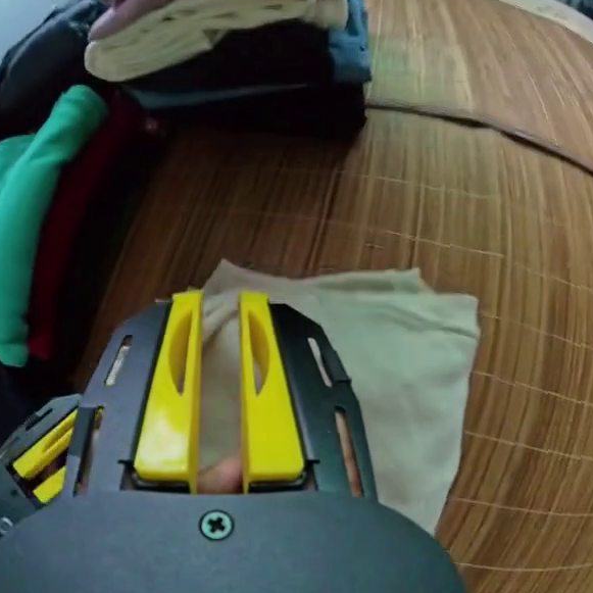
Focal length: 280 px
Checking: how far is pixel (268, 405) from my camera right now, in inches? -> 2.9 in
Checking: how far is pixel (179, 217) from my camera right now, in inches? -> 14.2 in
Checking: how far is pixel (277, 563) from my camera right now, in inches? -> 1.5 in
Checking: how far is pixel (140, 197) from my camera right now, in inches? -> 15.3 in
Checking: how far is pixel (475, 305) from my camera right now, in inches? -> 9.6 in
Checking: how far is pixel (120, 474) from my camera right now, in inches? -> 1.9 in
